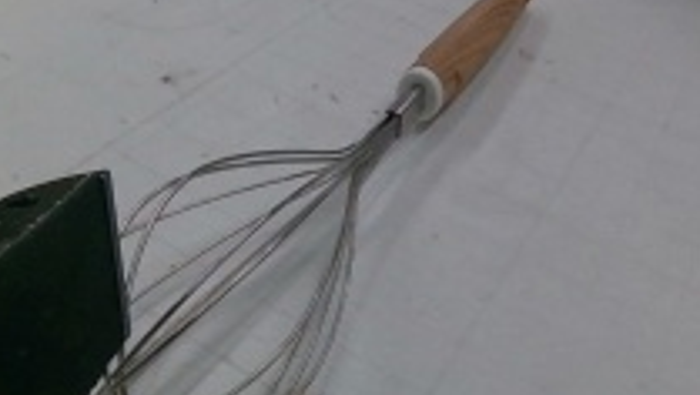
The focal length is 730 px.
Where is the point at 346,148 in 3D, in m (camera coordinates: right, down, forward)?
(-0.001, -0.017, 0.246)

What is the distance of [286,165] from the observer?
9.30 inches

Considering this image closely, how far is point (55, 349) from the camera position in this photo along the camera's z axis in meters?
0.078

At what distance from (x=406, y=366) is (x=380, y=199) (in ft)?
0.204

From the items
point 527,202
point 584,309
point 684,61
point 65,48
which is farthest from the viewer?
point 684,61

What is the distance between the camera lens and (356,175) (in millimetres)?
235

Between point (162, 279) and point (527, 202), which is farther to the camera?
point (527, 202)

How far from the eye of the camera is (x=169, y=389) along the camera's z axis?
0.172m

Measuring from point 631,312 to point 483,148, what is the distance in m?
0.079

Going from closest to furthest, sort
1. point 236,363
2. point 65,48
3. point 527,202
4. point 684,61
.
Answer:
point 236,363 → point 527,202 → point 65,48 → point 684,61

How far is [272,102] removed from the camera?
26.1cm

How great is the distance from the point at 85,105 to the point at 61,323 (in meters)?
0.183

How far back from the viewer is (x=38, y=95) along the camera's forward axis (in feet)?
0.813

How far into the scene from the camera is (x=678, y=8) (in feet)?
1.217

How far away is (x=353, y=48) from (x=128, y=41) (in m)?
0.087

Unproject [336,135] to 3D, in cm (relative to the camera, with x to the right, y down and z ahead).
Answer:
(-0.4, -2.2, 25.2)

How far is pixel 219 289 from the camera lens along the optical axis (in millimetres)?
195

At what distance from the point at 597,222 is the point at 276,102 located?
119mm

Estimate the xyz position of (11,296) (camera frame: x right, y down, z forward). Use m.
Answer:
(-0.032, 0.009, 0.071)

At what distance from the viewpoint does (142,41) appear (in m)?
0.280

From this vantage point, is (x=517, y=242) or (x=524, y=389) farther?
(x=517, y=242)

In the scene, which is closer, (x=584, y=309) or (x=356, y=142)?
(x=584, y=309)

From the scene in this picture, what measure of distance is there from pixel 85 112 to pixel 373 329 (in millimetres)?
124
